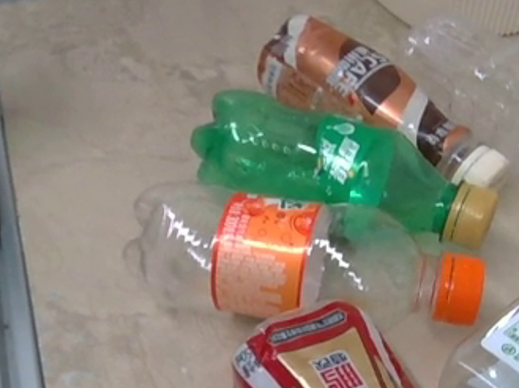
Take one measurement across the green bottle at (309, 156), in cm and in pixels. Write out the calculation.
Actual span ≈ 15.9 cm
Edge pixels: (195, 129), (496, 202)
Span in pixels = √((496 - 195)² + (202 - 129)²) = 310 px
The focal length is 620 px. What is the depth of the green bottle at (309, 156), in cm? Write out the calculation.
Depth = focal length · actual span / span in pixels = 620 · 15.9 / 310 = 31.8 cm
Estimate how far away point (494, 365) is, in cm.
23.3
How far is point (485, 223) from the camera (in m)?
0.291
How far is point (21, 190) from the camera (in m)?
0.403
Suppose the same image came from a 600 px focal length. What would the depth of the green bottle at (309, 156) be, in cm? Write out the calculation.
Depth = focal length · actual span / span in pixels = 600 · 15.9 / 310 = 30.8 cm
